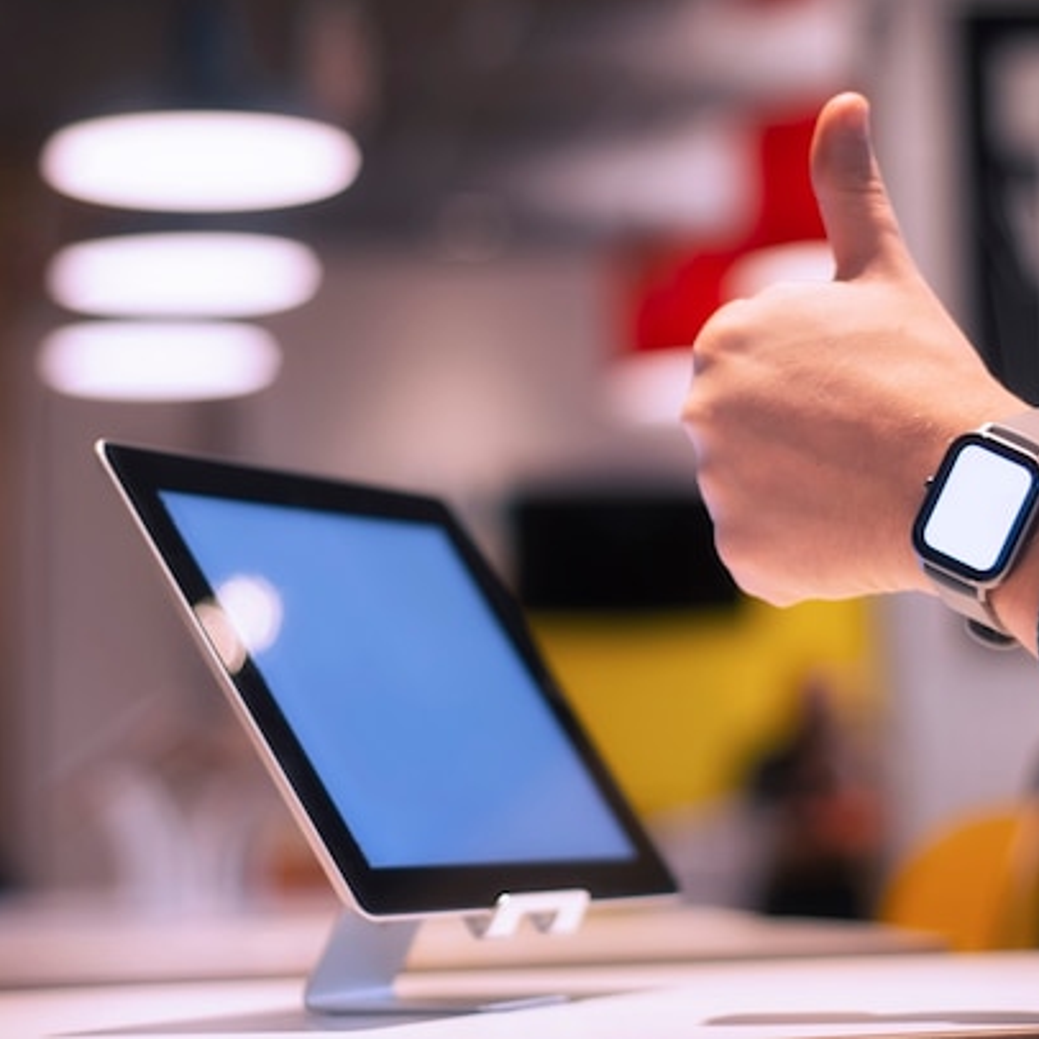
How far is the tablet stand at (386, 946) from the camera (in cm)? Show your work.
Opposite edges: (323, 948), (579, 926)
Actual size ≈ 14.3 cm
Apparent size = √((579 − 323)² + (948 − 926)²) = 257 px
Focal length ≈ 2240 px
Depth = focal length × actual size / apparent size = 2240 × 14.3 / 257 = 124.6 cm
